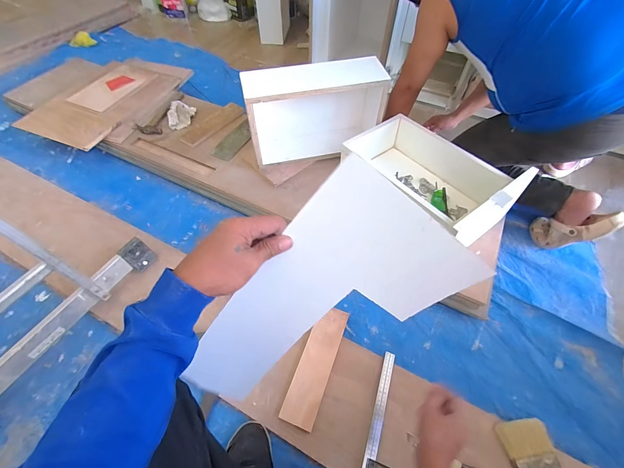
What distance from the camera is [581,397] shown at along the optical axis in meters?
0.744

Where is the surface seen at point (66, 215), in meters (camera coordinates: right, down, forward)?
(-0.863, -0.065, 1.031)

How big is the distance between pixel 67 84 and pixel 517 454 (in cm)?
213.6

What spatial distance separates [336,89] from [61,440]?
926 mm

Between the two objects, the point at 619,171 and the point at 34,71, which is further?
the point at 34,71

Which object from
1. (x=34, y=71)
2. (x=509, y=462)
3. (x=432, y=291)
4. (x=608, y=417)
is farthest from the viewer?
(x=34, y=71)

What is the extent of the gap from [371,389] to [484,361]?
33.0 cm

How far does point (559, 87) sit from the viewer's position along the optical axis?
0.706 metres

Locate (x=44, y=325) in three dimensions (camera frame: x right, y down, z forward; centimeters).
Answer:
(-67.7, 23.2, 74.3)

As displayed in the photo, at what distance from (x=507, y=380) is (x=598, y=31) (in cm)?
83.8

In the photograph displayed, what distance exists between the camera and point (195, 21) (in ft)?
6.755

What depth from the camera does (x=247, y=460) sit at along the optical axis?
60.6 centimetres

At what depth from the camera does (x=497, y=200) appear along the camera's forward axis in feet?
2.402

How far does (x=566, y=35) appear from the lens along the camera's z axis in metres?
0.657

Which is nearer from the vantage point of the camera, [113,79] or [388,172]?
[388,172]

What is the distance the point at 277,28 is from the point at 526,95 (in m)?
1.572

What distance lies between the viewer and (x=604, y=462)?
2.198 ft

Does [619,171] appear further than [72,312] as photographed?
Yes

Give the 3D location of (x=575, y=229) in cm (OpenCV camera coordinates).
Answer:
(81.6, -1.5, 90.2)

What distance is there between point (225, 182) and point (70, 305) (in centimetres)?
57.9

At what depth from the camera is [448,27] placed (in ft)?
2.725

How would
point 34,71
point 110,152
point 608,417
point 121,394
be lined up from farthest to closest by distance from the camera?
1. point 34,71
2. point 110,152
3. point 608,417
4. point 121,394

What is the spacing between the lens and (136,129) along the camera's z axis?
120.9 centimetres
